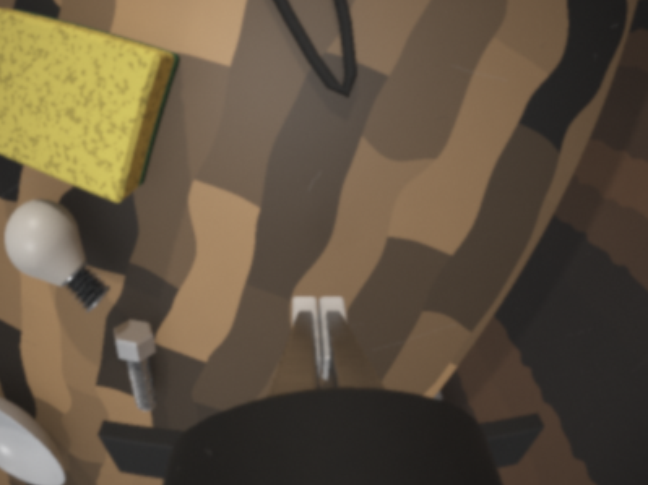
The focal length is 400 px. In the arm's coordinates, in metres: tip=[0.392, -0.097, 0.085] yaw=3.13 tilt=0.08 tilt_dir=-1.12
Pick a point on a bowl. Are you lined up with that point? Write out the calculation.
Bowl: at (8, 437)
Spot straight below the gripper: (316, 279)
Gap right in the picture ~ -0.246 m
Gap up in the picture ~ -0.173 m
Picture right, in the arm's axes = (cos(yaw), sin(yaw)) = (cos(3.13), sin(3.13)) = (-1.000, 0.012)
Picture up, in the arm's axes = (-sin(yaw), cos(yaw)) = (-0.012, -1.000)
Move = gap right * picture right + gap up * picture up = -0.246 * (-1.000, 0.012) + (-0.173) * (-0.012, -1.000) = (0.248, 0.170) m
New position = tip + move = (0.392, -0.097) + (0.248, 0.170) = (0.640, 0.073) m
Length of the move = sqrt(0.248**2 + 0.170**2) = 0.301 m
Lined up (within 0.02 m)? 0.301 >= 0.02, so no
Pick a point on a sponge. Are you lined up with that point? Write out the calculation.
Sponge: at (67, 99)
Spot straight below the gripper: (316, 279)
Gap right in the picture ~ -0.091 m
Gap up in the picture ~ 0.082 m
Picture right, in the arm's axes = (cos(yaw), sin(yaw)) = (cos(3.13), sin(3.13)) = (-1.000, 0.012)
Picture up, in the arm's axes = (-sin(yaw), cos(yaw)) = (-0.012, -1.000)
Move = gap right * picture right + gap up * picture up = -0.091 * (-1.000, 0.012) + 0.082 * (-0.012, -1.000) = (0.090, -0.083) m
New position = tip + move = (0.392, -0.097) + (0.090, -0.083) = (0.482, -0.180) m
Length of the move = sqrt(0.090**2 + (-0.083)**2) = 0.122 m
Lined up (within 0.02 m)? 0.122 >= 0.02, so no
